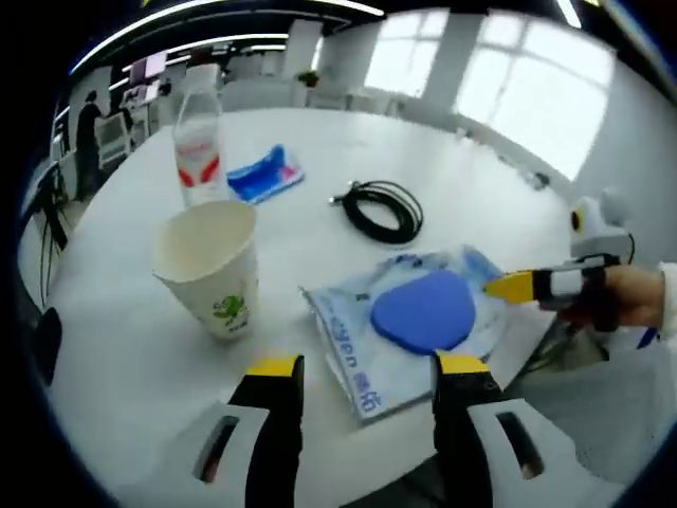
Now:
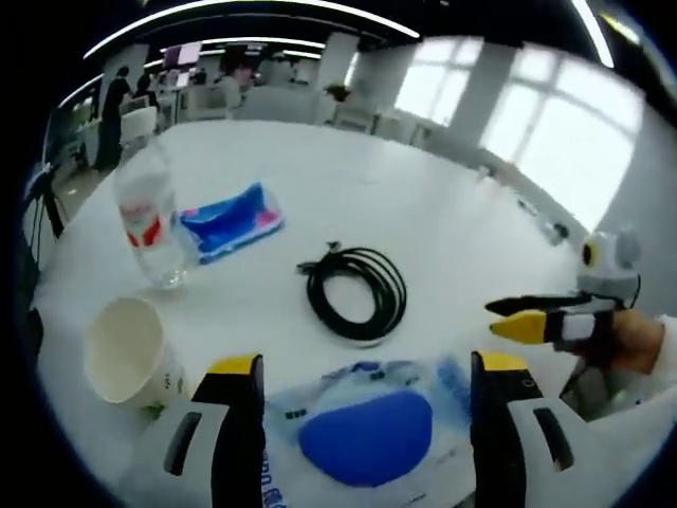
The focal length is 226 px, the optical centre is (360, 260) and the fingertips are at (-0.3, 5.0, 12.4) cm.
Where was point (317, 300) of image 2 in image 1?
[355, 216]
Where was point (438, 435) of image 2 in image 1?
[480, 305]
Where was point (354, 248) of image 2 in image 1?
[374, 181]
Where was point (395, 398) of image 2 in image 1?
[436, 277]
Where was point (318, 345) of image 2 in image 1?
[364, 248]
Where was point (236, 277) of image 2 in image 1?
[276, 216]
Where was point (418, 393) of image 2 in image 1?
[452, 272]
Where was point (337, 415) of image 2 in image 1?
[395, 293]
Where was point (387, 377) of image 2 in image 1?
[424, 264]
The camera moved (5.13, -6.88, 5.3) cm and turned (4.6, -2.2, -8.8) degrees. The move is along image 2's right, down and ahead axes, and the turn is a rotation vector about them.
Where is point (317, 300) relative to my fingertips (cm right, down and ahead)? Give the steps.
Same point in image 1: (355, 216)
Lens distortion: small
Corrected for the turn = (355, 216) rotated by (-4.6, 2.2, 8.8) degrees = (369, 235)
Shift in y = 235 - 300 = -65 px
Pixels from centre = 235 - 260 = -25 px
Depth = (focal length × move down - pixels from centre × move ahead) / shift = (226 × (-6.88) - (-25) × 5.3) / (-65) = (-1554.88 - (-132.5)) / (-65) = -1422.38 / (-65) = 21.9 cm
Right of the camera ≈ -4.3 cm
Down from the camera ≈ 4.0 cm
Offset = (right, down, depth) - fingertips = (-4.3, 4.0, 21.9) - (-0.3, 5.0, 12.4) = (-4.0, -1.0, 9.5) cm
Between the fingers? no
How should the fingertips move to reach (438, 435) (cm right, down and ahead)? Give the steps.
Same point in image 1: (480, 305)
Lens distortion: too large to triangulate
Depth by eye ≈ 15.1 cm
Right of the camera ≈ 7.1 cm
Down from the camera ≈ 16.0 cm
Offset = (right, down, depth) - fingertips = (7.1, 16.0, 15.1) - (-0.3, 5.0, 12.4) = (7.4, 11.0, 2.7) cm
Between the fingers? no
